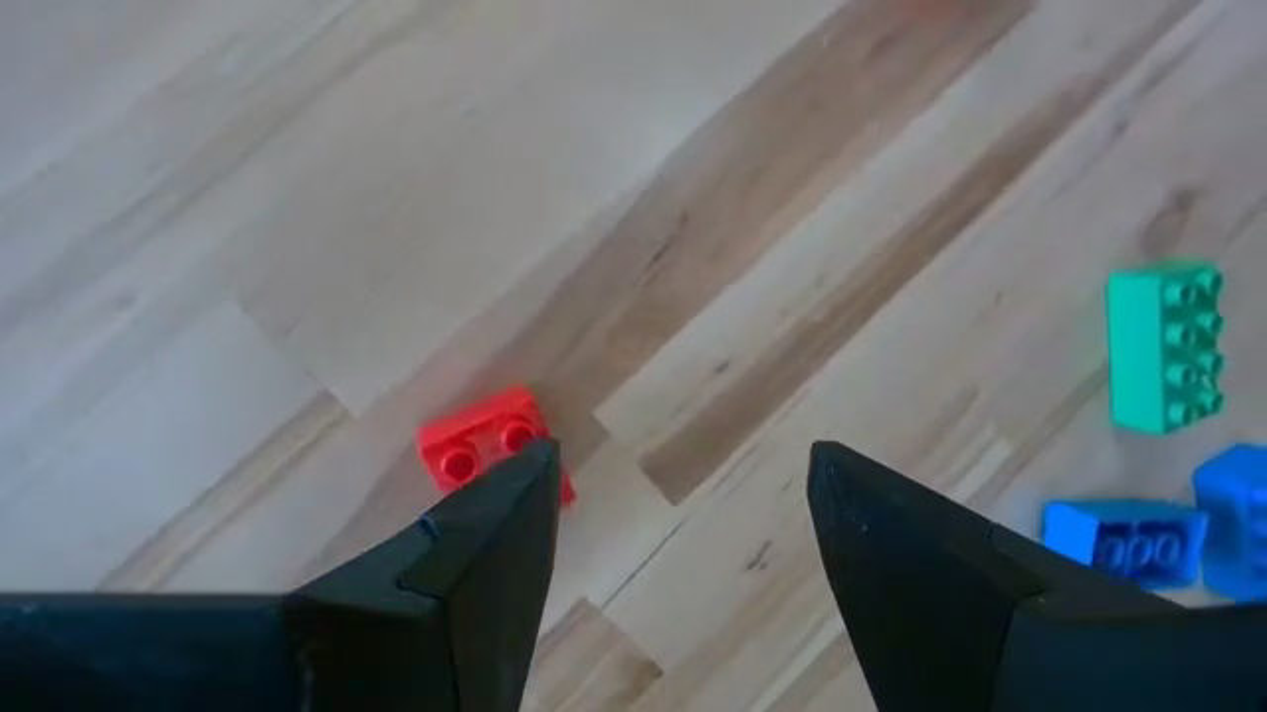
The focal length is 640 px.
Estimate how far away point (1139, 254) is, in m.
0.26
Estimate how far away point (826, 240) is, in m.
0.21
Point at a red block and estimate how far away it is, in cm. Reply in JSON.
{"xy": [472, 438], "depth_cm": 16.4}
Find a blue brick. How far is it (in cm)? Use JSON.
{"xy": [1137, 536], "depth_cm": 25.2}
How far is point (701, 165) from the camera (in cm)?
19.1
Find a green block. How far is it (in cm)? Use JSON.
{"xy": [1163, 317], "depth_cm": 23.7}
